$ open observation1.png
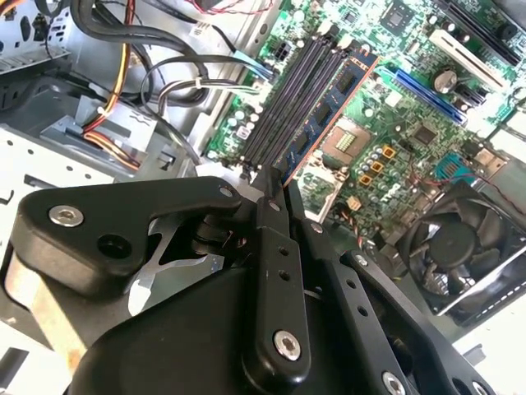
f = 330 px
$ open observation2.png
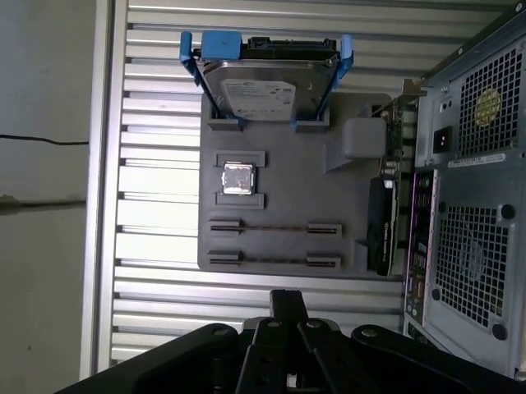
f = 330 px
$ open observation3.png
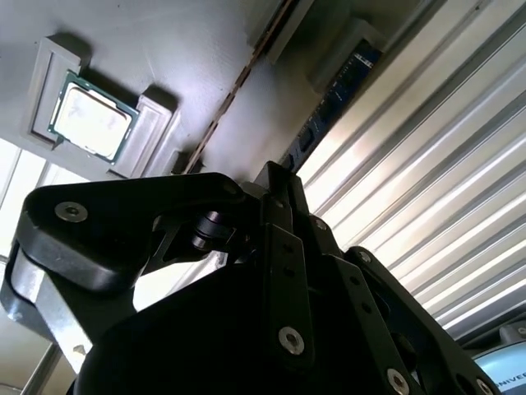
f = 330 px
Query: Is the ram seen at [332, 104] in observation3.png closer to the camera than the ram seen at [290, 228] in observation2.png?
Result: yes
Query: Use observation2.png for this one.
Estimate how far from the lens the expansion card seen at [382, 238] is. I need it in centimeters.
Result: 29.7 cm
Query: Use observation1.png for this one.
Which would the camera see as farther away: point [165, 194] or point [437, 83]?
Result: point [437, 83]
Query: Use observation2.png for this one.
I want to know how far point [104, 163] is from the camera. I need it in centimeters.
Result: 38.4 cm
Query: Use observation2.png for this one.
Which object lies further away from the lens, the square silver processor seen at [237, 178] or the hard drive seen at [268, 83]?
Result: the square silver processor
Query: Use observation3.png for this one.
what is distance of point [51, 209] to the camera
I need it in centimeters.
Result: 7.1 cm
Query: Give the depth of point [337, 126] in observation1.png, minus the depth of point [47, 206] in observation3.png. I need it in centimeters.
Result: 24.9 cm
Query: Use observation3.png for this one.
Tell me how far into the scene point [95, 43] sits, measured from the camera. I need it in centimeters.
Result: 15.6 cm
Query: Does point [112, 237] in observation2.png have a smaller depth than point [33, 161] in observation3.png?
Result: no
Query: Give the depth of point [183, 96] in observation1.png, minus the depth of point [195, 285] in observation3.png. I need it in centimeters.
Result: 24.0 cm
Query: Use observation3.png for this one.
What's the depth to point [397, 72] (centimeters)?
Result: 17.1 cm
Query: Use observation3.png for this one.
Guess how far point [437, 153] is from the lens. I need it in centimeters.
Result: 19.7 cm
